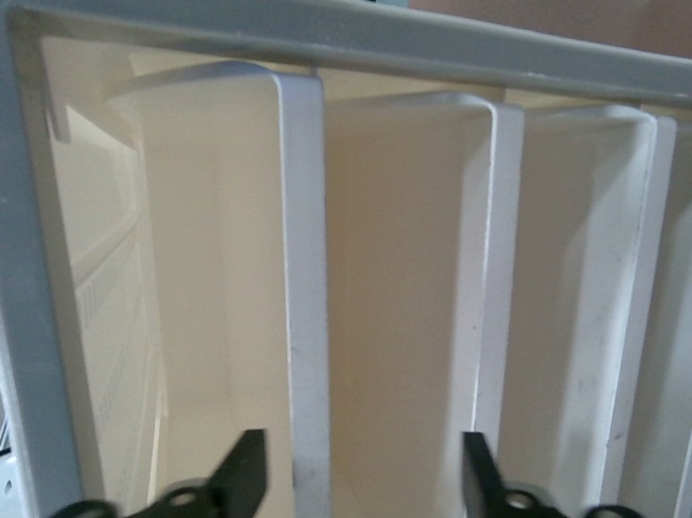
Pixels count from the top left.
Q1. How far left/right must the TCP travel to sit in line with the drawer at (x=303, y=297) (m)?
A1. Approximately 0.014 m left.

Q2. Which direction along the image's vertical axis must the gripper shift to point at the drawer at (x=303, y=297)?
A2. Go up.

